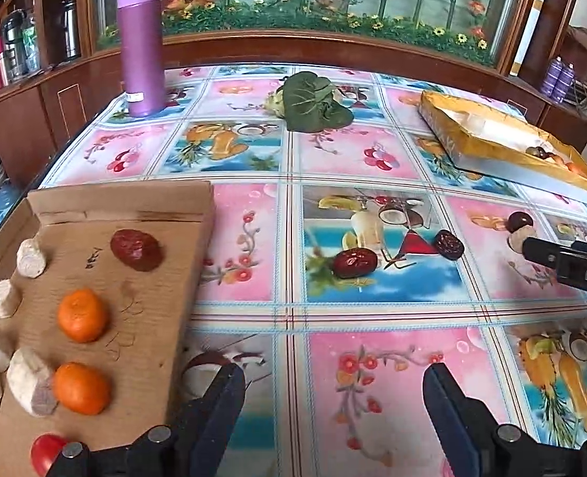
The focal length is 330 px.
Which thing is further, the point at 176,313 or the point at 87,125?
the point at 87,125

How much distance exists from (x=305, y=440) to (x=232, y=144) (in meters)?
0.304

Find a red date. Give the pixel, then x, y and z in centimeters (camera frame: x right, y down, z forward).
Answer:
[135, 250], at (-10.8, 0.5, 20.4)

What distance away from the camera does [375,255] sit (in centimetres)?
22.3

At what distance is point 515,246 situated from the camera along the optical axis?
0.828 ft

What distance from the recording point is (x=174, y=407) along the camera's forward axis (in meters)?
0.153

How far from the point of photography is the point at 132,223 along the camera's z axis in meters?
0.250

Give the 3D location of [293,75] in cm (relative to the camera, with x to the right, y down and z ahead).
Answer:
(-0.5, -19.6, 35.6)

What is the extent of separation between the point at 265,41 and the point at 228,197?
1.076 meters

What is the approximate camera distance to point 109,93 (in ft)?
3.773

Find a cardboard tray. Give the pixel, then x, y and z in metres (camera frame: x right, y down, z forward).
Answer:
(162, 222), at (-0.108, -0.015, 0.252)

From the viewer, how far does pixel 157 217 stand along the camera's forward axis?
25.2 cm

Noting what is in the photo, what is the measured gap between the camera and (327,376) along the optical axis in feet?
0.563

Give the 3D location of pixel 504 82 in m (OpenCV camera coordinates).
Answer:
(0.907, -0.753, 1.117)

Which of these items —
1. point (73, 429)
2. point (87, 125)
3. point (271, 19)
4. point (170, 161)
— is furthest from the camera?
point (271, 19)

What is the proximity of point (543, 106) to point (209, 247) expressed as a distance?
1553 mm

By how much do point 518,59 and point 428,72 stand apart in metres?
0.583

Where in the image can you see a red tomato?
[46,452]

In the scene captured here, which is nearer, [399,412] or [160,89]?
[399,412]

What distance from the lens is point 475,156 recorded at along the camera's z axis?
0.328m
